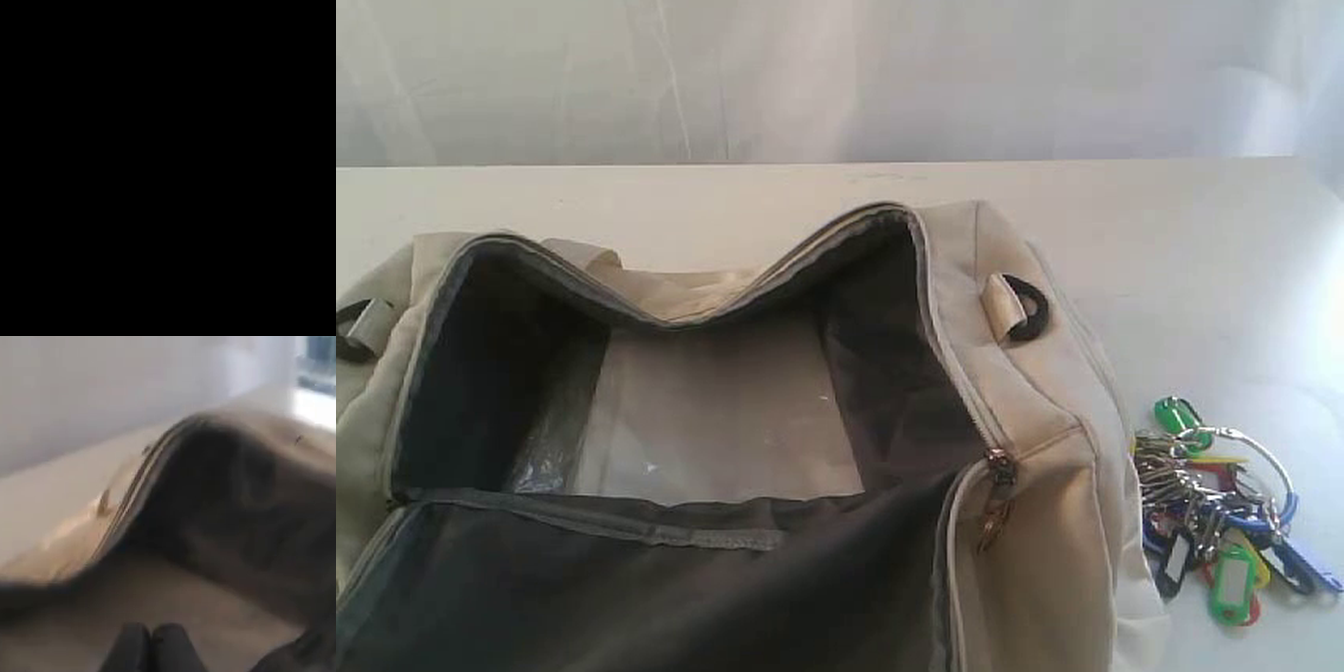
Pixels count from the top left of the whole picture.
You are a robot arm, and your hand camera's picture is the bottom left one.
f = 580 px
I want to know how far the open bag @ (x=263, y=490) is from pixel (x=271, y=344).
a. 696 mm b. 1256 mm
a
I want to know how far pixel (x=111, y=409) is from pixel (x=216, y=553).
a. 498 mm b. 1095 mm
a
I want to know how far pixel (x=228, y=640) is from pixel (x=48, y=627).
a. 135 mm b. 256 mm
a
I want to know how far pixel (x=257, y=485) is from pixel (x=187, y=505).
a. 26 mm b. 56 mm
b
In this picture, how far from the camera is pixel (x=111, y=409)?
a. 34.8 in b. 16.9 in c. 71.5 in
a
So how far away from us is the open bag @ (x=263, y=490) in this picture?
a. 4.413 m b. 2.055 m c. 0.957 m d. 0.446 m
d
